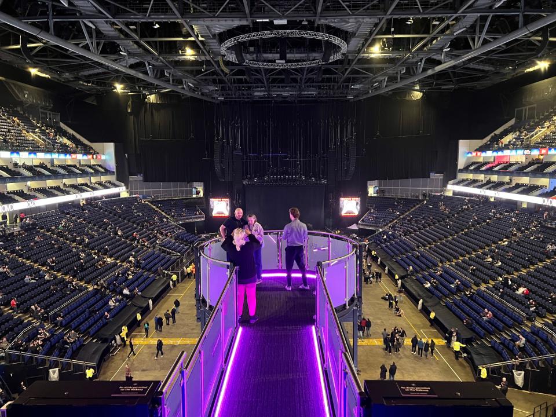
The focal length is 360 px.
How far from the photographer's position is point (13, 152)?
25.2 metres

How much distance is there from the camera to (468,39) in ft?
65.2

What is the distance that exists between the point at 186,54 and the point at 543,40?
18098 mm

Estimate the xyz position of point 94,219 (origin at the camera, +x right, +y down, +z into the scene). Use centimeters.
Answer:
(-1416, 83, 2800)

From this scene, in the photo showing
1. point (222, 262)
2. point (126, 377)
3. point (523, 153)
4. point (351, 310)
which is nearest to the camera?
point (222, 262)

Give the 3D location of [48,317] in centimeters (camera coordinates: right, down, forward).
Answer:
(-946, 447, 1492)

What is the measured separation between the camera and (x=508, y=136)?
31484mm

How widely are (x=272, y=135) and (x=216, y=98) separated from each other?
6327mm

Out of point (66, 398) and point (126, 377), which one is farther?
point (126, 377)

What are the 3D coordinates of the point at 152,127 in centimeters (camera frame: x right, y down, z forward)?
(-1213, -782, 3506)

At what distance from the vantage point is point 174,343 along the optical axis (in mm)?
15656

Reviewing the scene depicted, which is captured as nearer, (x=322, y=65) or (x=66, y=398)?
(x=66, y=398)

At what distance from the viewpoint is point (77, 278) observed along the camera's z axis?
19.1 metres

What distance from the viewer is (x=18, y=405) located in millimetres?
2371

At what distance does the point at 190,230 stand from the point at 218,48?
73.1 ft

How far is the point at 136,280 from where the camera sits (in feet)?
69.4

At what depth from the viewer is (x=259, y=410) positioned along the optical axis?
166 inches

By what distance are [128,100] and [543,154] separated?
3539cm

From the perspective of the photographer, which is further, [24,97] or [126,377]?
[24,97]

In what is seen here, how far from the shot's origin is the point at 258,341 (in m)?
5.93

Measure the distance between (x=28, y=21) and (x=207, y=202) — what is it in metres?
23.5

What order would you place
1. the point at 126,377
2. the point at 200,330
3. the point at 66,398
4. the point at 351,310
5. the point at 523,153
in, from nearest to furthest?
the point at 66,398 → the point at 351,310 → the point at 126,377 → the point at 200,330 → the point at 523,153

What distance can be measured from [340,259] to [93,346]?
11660mm
